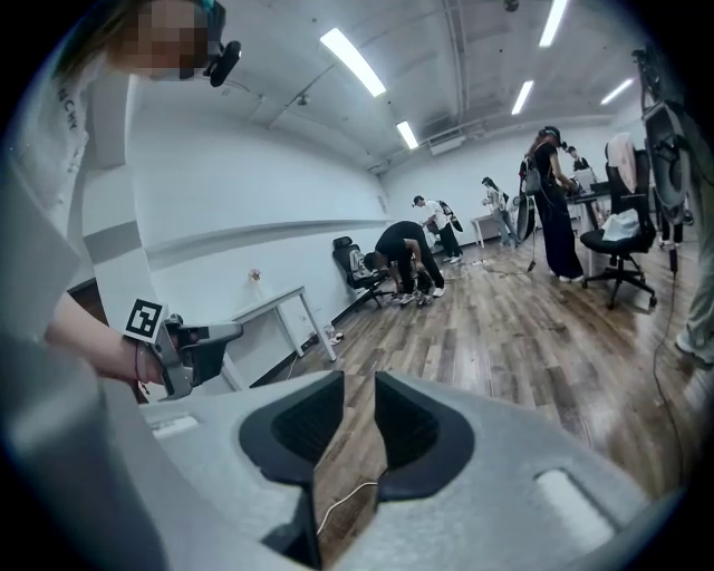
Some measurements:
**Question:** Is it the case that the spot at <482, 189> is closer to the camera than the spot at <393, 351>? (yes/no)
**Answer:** No

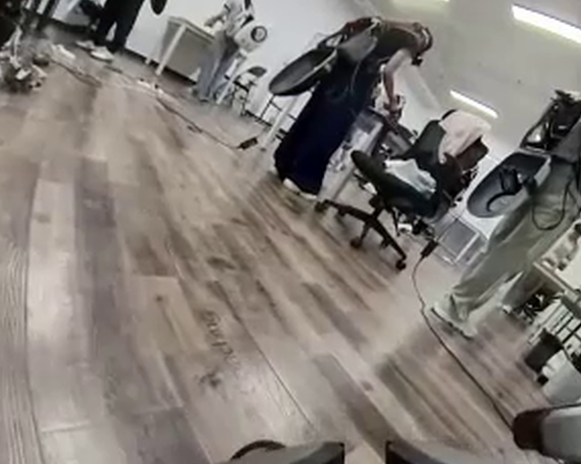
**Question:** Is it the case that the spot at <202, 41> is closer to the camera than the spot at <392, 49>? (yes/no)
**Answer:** No

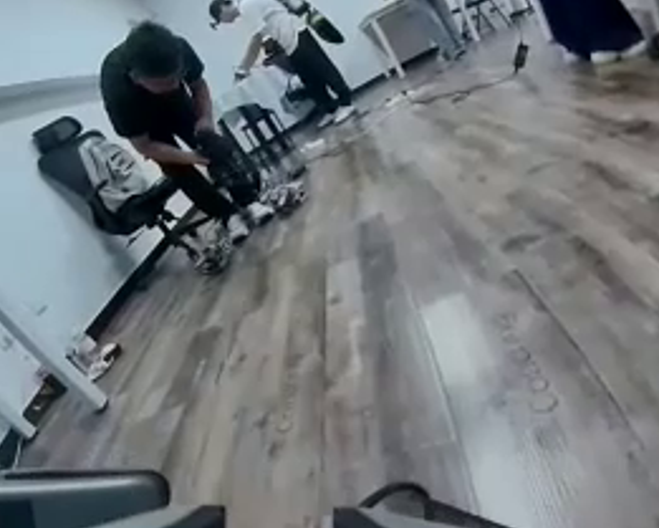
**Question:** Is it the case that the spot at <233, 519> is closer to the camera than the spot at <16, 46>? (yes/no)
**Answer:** Yes

